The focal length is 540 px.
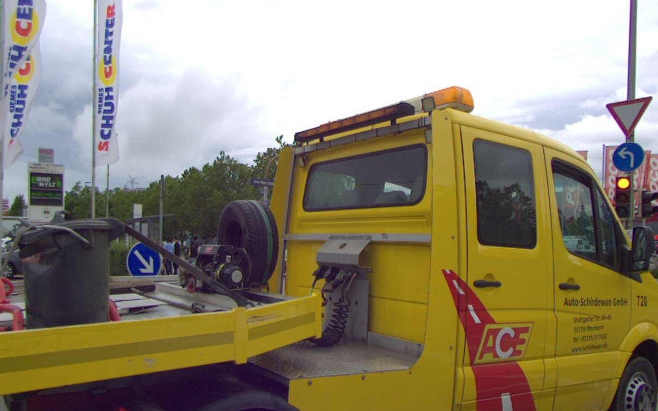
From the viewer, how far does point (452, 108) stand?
11.3 ft

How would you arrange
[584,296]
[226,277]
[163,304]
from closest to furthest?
[163,304] → [226,277] → [584,296]

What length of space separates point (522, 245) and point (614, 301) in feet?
3.97

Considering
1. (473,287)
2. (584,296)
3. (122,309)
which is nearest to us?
(122,309)

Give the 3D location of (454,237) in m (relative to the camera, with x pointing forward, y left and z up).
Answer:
(3.27, -0.73, -0.19)

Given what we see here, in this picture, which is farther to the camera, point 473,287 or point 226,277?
point 226,277

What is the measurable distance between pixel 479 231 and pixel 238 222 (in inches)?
59.0

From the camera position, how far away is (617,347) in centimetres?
431

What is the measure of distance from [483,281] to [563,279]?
93 centimetres

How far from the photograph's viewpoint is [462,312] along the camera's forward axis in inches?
127

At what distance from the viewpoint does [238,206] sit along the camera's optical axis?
341 centimetres

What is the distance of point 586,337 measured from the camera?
4.08 m

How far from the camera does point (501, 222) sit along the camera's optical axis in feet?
12.1

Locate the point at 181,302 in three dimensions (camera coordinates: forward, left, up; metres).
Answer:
(3.08, 0.87, -0.55)

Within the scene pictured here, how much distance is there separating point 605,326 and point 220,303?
3.12m

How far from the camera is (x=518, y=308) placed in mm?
3570

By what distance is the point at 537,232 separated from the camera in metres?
3.75

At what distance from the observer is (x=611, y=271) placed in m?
4.32

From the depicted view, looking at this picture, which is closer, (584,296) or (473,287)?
(473,287)

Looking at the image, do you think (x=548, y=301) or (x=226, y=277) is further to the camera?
(x=548, y=301)

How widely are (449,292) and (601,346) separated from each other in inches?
70.9

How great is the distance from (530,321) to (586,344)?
80 cm

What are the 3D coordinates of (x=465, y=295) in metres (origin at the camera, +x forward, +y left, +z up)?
(3.27, -0.80, -0.52)
